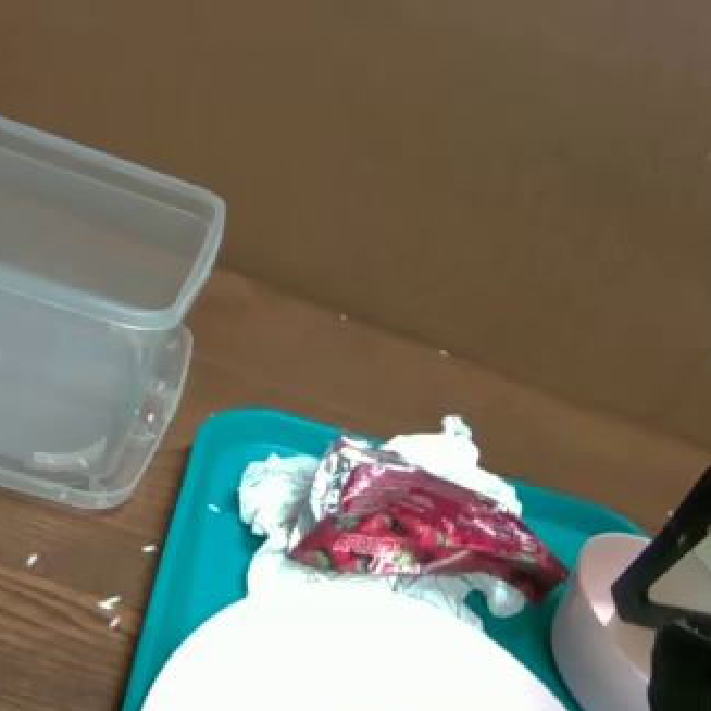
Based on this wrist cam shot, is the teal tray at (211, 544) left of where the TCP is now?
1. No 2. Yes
2.
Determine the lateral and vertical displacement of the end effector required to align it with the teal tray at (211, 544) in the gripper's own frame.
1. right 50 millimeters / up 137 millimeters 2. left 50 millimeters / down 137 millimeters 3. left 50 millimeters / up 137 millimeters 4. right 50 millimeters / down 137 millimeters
2.
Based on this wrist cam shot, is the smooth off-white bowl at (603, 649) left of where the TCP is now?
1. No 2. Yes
1.
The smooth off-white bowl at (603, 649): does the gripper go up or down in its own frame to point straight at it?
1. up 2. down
2.
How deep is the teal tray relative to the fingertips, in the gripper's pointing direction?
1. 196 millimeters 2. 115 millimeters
1.
